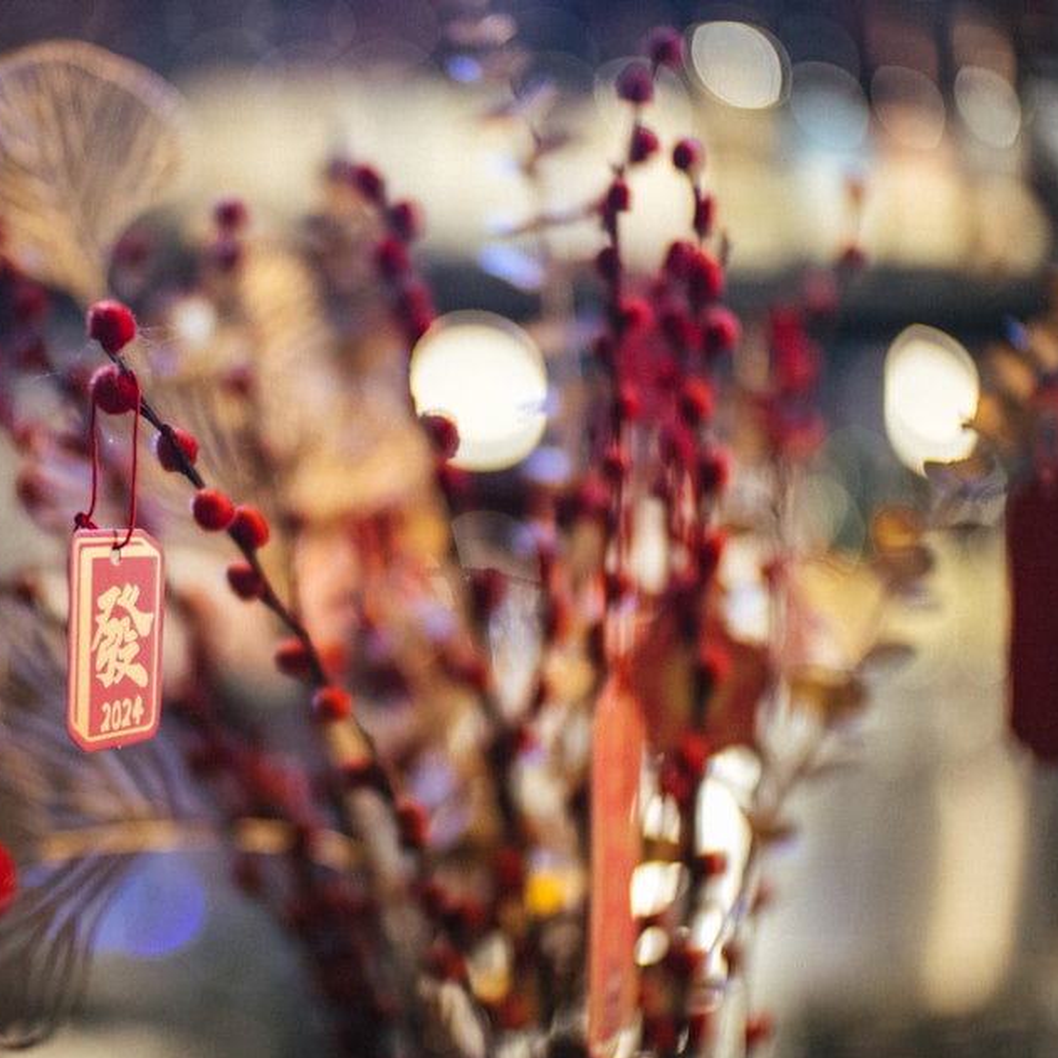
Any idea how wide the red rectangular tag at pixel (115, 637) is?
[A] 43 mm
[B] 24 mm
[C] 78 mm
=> B
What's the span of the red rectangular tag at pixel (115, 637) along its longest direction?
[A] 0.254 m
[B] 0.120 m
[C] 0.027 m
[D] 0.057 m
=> D
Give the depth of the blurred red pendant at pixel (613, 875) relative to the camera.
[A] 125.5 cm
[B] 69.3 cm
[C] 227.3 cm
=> B
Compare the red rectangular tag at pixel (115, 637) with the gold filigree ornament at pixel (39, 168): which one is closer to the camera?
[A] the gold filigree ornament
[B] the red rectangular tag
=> B
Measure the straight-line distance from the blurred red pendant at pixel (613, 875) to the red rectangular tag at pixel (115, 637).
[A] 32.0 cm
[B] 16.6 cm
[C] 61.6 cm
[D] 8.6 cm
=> B
